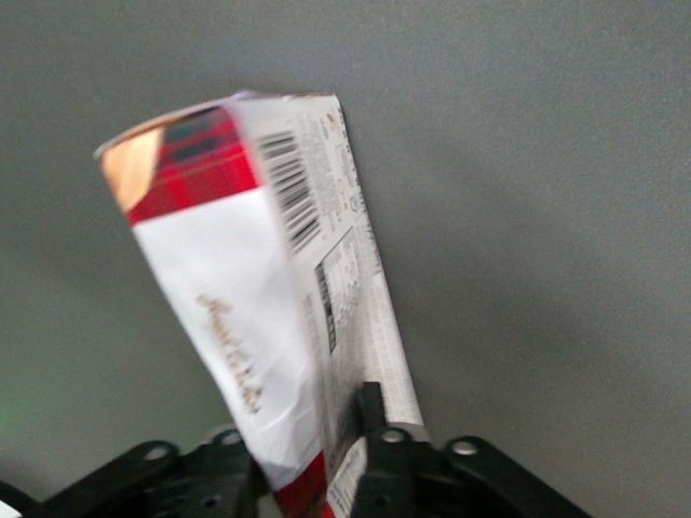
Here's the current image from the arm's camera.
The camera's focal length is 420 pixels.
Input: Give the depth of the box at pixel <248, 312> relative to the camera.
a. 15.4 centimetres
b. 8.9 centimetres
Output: b
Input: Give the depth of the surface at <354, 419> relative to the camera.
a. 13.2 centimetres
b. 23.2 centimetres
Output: a
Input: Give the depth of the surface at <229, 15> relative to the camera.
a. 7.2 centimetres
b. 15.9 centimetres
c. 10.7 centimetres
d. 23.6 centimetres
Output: b
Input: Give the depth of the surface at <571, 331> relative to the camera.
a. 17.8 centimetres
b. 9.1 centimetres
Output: a
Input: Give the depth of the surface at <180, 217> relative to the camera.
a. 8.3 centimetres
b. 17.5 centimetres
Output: a
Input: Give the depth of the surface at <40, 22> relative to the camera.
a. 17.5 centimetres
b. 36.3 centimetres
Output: a
